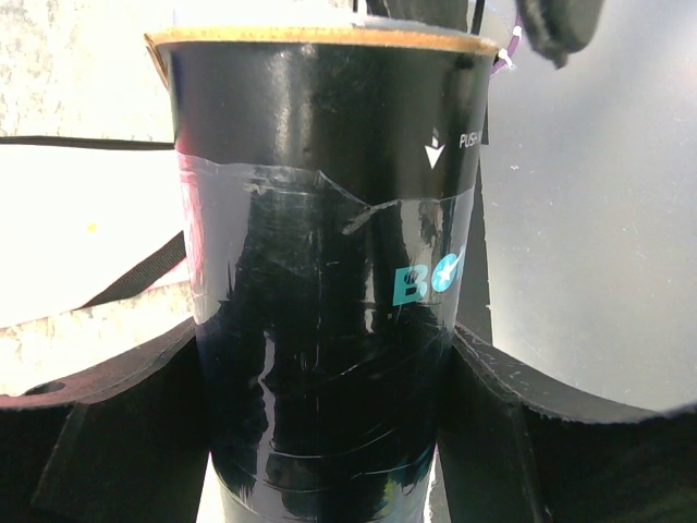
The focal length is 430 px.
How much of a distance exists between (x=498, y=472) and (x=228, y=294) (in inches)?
2.45

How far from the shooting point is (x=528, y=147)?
38.3cm

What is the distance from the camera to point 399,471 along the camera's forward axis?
4.01 inches

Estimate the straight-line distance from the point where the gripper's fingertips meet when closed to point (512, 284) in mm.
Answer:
247

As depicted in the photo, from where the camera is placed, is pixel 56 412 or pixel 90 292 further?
pixel 90 292

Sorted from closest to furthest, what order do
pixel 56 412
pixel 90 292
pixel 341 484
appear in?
pixel 56 412 → pixel 341 484 → pixel 90 292

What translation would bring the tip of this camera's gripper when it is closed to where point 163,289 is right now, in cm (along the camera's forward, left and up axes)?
(21.0, 14.9, -0.3)

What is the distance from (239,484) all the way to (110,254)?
11.13 inches

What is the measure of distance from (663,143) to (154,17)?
1.668 ft

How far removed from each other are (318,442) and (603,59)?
0.468 meters

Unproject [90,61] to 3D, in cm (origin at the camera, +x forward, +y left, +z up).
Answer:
(42.0, 25.5, 20.2)

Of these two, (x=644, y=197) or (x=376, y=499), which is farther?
(x=644, y=197)

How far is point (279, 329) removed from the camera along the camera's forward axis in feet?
0.261

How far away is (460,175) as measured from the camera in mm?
79

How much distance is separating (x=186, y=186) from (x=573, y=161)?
0.386m

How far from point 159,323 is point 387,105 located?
0.337 m

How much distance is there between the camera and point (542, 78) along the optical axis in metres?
0.401

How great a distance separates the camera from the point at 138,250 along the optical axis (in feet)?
1.083

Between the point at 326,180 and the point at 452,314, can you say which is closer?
the point at 326,180

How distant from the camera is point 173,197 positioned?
1.119 ft

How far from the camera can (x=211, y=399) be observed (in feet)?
0.330

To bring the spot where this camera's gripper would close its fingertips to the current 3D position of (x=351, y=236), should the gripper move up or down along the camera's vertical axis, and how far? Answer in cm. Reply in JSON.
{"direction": "up", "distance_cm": 2.2}

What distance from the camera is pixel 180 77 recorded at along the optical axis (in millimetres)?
71

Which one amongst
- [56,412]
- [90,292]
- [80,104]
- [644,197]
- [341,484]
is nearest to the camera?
[56,412]

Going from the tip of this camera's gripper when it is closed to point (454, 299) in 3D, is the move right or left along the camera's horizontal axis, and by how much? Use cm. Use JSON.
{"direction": "right", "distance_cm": 3.0}

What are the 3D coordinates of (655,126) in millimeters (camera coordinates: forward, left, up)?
(386, -282, 126)

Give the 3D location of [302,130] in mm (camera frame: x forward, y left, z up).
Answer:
(65, 7, 20)
